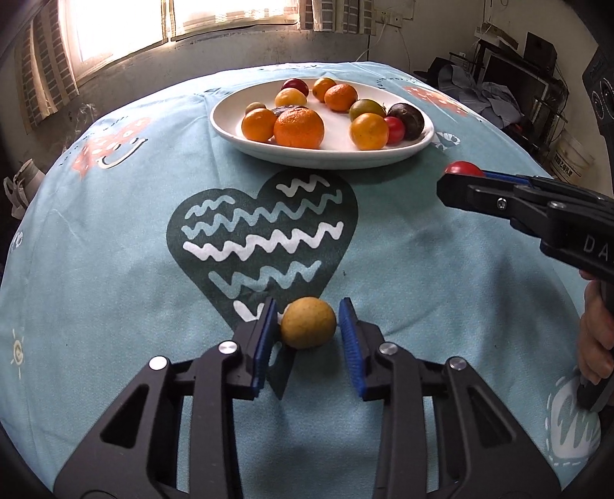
How far is the teal cloth at [115, 238] away from the point at [213, 77] in centimetres? -> 46.8 cm
camera to the small yellow-brown fruit at [308, 323] distance pls
[centimetres] -> 10.3 cm
camera to the point at [213, 77] longer than camera to the teal cloth at [115, 238]? -> yes
Please report the distance between the lens and the point at [363, 319]. [centimetres] -> 12.5 cm
How far apart, point to point, are the small yellow-brown fruit at [308, 323] and the point at [363, 319] in centimetres? -> 3.8 cm
the point at [254, 232] further than 20 cm from cam -> no
what is distance of the point at [486, 118] to the camera
[centimetres] -> 67.6 cm
What depth does the camera see the point at [476, 345] at in centimetres? -> 10.7 cm
